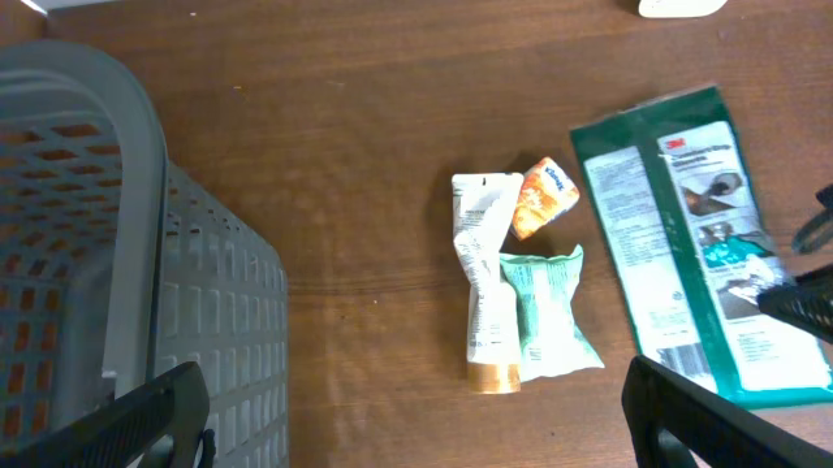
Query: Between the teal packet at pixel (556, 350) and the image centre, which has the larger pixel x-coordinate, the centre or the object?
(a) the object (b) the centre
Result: (a) the object
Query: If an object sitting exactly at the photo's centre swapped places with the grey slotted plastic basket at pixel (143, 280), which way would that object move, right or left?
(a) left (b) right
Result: (a) left
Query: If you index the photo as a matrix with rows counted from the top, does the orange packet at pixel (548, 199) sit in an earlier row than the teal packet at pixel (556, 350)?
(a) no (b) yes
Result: (b) yes
